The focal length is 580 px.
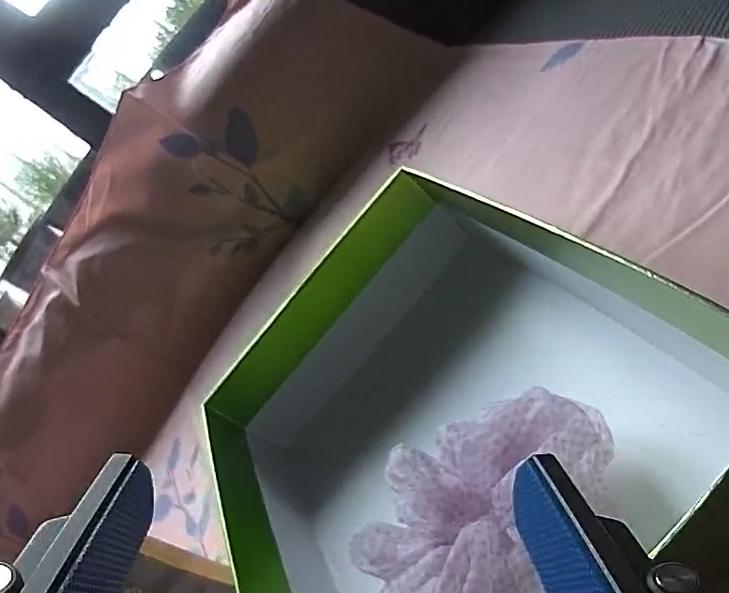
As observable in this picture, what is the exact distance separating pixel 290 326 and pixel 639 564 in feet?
0.97

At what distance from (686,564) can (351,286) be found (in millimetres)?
263

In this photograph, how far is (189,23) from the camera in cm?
125.0

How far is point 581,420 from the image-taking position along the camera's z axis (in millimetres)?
200

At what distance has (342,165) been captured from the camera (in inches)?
24.25

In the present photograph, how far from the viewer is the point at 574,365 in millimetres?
258

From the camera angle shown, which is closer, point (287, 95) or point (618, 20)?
point (618, 20)

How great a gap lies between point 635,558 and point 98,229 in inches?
26.82

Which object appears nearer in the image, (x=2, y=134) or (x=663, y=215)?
(x=663, y=215)

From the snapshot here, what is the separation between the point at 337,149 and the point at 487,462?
18.12 inches

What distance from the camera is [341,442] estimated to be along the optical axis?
1.138ft

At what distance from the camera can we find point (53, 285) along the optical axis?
64.6cm

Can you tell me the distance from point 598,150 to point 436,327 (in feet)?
0.51

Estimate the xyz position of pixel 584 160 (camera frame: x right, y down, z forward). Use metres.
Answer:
(0.141, -0.087, 0.347)

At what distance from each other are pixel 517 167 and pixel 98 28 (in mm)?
1117

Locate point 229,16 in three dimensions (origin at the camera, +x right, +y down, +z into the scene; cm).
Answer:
(-16.9, -36.1, 66.8)

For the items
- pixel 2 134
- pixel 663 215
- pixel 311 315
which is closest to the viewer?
pixel 663 215

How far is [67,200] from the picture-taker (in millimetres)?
1253

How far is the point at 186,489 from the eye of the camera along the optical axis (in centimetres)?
47.4

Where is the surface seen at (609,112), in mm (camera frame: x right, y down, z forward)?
(167, -125, 355)

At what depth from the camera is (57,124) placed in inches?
46.33

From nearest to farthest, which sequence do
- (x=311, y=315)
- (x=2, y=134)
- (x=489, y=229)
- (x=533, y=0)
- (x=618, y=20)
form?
1. (x=489, y=229)
2. (x=311, y=315)
3. (x=618, y=20)
4. (x=533, y=0)
5. (x=2, y=134)

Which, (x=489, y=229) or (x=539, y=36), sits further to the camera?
(x=539, y=36)
